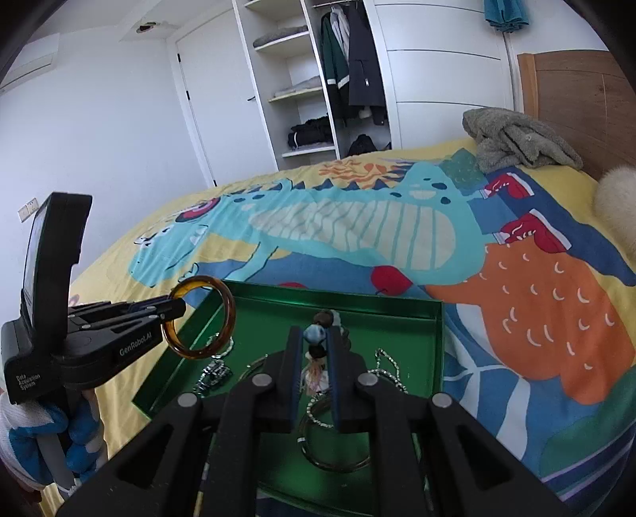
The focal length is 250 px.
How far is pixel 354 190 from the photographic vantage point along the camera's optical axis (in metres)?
0.582

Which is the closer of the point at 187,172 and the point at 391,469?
the point at 391,469

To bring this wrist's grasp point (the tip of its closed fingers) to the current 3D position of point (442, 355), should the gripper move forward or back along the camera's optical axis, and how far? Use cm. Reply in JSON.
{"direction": "forward", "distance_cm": 5.3}

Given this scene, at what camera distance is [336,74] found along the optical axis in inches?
41.05

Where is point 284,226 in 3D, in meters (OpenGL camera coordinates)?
(-0.062, 0.085, -0.492)

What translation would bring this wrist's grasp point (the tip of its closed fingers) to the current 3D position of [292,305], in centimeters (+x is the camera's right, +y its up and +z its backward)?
(-2.9, -1.1, -18.1)

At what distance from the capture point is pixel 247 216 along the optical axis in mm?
590

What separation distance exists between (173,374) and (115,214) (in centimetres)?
184.3

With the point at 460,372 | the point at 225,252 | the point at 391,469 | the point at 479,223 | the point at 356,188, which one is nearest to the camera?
the point at 391,469

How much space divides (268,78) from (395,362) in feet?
5.357

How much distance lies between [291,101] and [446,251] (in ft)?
5.453

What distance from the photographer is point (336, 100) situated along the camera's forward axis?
1.128 m

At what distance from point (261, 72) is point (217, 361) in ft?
5.076

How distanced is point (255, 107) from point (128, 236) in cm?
150.9

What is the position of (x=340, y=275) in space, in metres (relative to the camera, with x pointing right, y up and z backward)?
(0.035, -0.010, -0.332)

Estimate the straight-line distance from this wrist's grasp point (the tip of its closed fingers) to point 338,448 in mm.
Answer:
121

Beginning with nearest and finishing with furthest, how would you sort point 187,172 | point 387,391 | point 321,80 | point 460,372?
1. point 387,391
2. point 460,372
3. point 321,80
4. point 187,172

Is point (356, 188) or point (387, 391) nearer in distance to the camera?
point (387, 391)

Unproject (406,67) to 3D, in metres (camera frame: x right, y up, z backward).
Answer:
(0.454, 0.989, -0.838)

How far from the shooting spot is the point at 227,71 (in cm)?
148.6

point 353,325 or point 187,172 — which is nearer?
point 353,325

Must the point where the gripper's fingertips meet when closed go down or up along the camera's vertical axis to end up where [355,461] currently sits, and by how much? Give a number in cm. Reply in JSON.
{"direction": "down", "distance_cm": 11.9}

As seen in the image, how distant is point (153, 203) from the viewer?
1714 millimetres

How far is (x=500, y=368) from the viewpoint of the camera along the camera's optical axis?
0.510ft

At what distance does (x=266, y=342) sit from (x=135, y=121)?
7.364 ft

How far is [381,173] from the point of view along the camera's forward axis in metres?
0.650

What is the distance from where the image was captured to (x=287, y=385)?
7.5 cm
